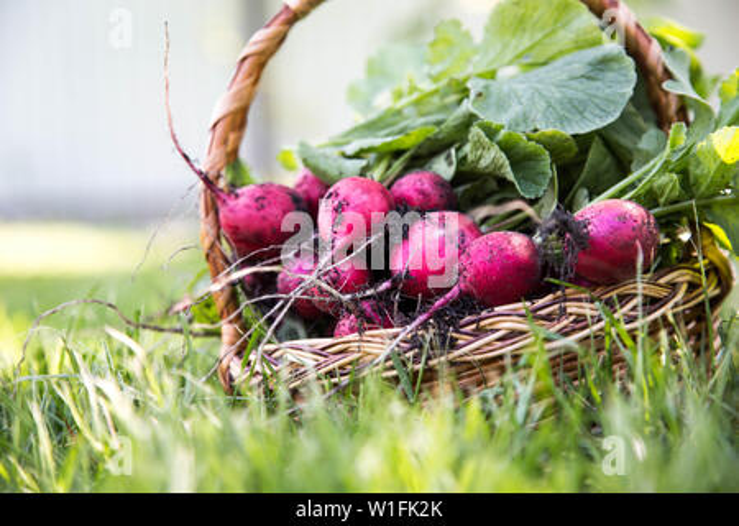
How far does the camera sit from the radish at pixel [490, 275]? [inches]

16.5

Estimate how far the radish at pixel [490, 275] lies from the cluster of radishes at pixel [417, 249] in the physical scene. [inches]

1.4

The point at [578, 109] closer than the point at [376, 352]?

no

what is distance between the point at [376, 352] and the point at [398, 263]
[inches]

2.0

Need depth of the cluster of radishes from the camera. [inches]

17.1

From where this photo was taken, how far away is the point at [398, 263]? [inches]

17.3

